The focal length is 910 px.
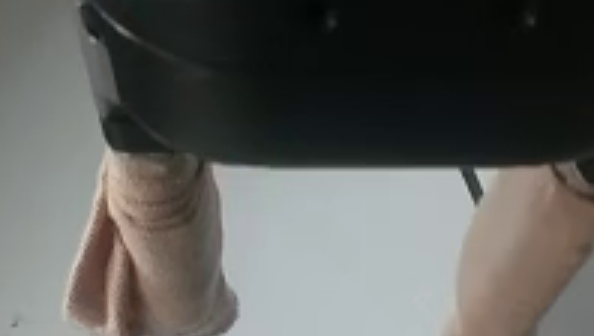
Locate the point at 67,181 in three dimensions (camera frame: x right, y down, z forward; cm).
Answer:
(-36.5, 2.2, 145.3)

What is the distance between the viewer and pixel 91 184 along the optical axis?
1428 mm

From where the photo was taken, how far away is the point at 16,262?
4.464ft

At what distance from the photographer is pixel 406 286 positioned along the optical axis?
1112 millimetres

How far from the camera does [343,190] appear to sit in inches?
49.27

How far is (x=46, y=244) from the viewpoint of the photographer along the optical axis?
4.486ft

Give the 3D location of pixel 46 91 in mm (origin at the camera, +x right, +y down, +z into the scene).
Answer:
(-444, -135, 1637)

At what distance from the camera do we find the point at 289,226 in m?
1.24

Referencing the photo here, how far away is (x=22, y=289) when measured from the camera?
4.335 feet

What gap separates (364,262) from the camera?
1155 mm

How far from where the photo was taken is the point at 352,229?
1199 millimetres
